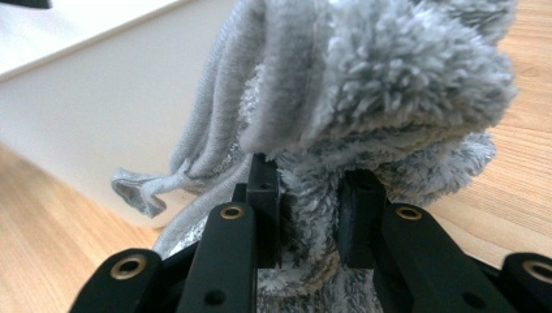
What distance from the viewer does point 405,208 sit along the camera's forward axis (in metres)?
0.075

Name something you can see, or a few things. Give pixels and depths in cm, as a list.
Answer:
- fluffy grey towel [363, 84]: 7.0 cm

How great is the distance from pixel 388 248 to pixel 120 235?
0.720 ft

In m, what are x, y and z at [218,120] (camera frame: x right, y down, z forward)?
(-0.019, -0.012, 0.093)

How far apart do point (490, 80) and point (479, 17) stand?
0.017 metres

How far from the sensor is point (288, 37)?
6.9cm

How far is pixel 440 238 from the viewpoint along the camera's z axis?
0.063m

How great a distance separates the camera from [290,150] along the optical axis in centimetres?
8.4

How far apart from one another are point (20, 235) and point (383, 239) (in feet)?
1.012

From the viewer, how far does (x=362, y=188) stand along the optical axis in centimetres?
7.6

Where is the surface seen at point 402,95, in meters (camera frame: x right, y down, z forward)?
(0.032, -0.015, 0.070)

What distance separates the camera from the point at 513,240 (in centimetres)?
16.6

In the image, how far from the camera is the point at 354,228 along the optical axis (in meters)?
0.076

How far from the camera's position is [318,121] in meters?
0.075

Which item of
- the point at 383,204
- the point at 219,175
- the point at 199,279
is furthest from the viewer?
the point at 219,175

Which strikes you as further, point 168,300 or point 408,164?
point 408,164

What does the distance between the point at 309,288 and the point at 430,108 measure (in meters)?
0.064

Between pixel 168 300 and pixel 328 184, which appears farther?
pixel 328 184
